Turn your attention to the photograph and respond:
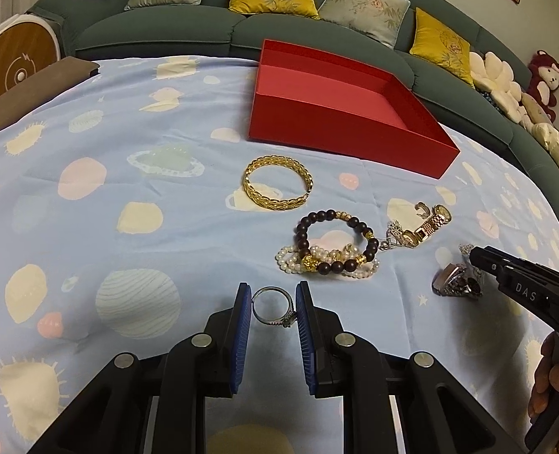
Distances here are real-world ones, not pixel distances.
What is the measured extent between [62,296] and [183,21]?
0.991 m

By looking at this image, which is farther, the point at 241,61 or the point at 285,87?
the point at 241,61

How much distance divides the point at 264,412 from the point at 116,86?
1.303ft

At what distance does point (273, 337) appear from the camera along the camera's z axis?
137 millimetres

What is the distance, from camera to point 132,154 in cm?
19.8

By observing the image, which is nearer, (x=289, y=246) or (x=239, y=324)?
(x=239, y=324)

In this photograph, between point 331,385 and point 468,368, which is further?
point 468,368

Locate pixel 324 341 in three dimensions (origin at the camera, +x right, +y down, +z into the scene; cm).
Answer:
(1.5, 3.8, 8.0)

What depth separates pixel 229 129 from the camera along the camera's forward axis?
245mm

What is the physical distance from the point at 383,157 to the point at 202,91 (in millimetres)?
230

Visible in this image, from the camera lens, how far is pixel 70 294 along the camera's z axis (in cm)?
11.3

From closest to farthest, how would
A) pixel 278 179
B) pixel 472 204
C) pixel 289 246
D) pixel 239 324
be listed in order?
pixel 239 324
pixel 289 246
pixel 278 179
pixel 472 204

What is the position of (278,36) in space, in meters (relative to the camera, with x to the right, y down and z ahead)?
(0.000, -0.660, 0.721)

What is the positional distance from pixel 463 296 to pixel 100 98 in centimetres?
46.3

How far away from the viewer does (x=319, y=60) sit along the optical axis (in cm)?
36.7

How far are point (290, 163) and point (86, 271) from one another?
18.5 centimetres

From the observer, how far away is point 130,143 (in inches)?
8.08

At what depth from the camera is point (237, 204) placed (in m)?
0.189

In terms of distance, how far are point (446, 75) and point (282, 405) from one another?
133.9 centimetres

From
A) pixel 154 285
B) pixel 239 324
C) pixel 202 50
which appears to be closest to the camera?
pixel 239 324

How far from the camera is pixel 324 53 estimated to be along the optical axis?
35.6 cm

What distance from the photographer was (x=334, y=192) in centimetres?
21.9

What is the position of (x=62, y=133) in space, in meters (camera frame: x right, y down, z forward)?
(-0.243, -0.106, 0.198)
